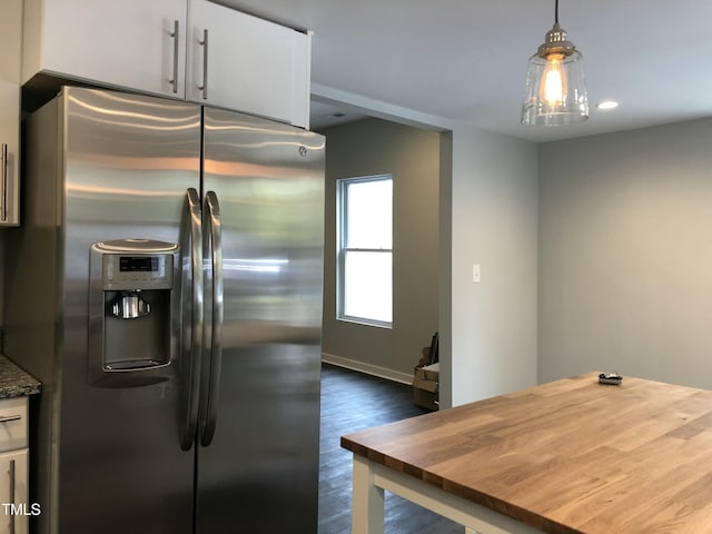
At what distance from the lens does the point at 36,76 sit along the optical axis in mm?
1785

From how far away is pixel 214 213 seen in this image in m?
1.86

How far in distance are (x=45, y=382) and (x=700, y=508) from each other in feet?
5.74

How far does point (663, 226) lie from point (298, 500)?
3213 mm

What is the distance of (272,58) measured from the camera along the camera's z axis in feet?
7.27

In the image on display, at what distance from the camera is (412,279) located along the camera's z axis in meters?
5.46

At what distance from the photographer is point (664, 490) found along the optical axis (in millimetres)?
1136

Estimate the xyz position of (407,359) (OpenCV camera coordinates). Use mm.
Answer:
(517, 928, 5547)

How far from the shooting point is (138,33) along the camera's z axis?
1871 mm

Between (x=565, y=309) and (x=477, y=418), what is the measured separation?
3127mm

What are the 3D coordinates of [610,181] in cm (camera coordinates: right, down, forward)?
(192, -64, 420)

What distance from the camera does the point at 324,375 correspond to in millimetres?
5820

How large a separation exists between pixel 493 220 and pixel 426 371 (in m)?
1.38

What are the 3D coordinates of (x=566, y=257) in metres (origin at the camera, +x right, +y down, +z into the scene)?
(1.69, -0.08, 4.45)

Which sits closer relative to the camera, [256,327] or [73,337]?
[73,337]

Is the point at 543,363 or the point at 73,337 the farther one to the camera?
the point at 543,363

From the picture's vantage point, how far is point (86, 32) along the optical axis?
69.7 inches

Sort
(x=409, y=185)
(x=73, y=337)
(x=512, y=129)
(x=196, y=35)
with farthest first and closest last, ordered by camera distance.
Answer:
(x=409, y=185), (x=512, y=129), (x=196, y=35), (x=73, y=337)

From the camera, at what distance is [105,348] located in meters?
1.70

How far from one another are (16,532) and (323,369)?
443 centimetres

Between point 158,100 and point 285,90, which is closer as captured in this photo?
point 158,100

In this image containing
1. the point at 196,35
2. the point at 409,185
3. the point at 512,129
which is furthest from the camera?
the point at 409,185

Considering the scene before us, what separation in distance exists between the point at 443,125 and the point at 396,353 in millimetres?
2608
